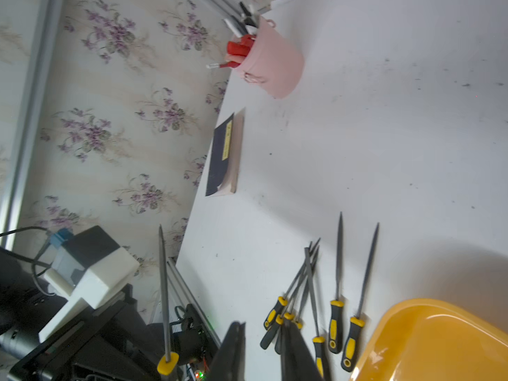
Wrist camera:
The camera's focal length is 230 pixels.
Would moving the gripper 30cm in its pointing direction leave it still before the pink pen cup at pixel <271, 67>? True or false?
True
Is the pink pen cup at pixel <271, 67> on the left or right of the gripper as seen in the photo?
right
